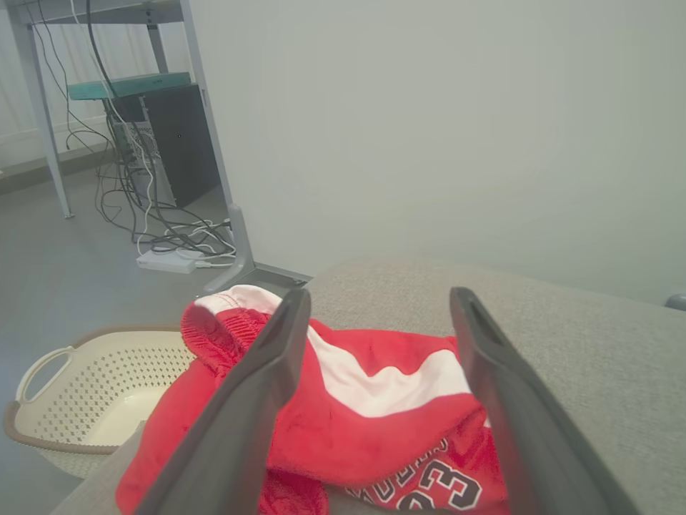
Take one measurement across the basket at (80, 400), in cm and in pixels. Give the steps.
Physical size ≈ 24.9 cm
Edge pixels: (37, 448), (149, 326)
Apparent size = √((149 − 37)² + (448 − 326)²) = 166 px
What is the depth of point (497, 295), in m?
0.342
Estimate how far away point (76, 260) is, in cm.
118.5
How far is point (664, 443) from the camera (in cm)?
19.8
